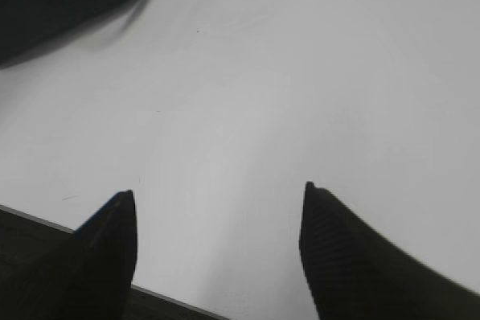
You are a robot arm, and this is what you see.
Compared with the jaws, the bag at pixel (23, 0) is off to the left.
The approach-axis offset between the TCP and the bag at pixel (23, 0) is thirty-two centimetres.
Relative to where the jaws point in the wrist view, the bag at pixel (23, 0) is three centimetres up.
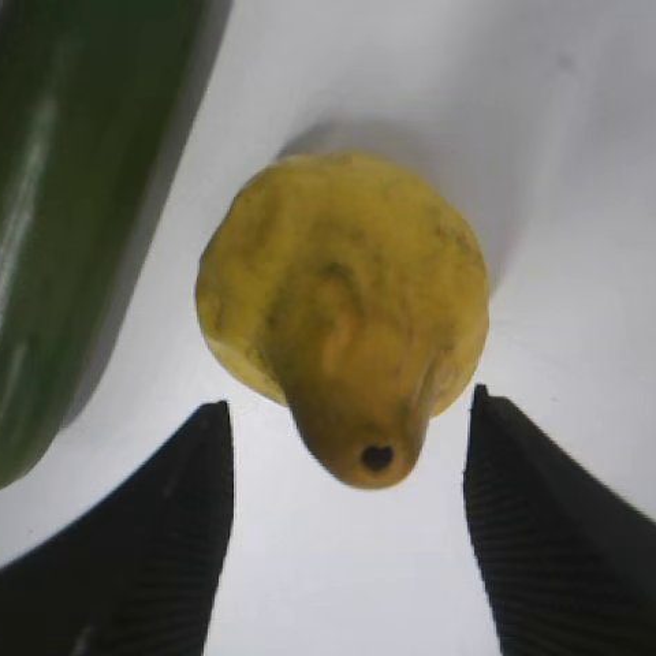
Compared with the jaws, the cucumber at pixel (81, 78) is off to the left.
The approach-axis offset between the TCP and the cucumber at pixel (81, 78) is seven centimetres.
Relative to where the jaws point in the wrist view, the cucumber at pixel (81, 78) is six centimetres up.
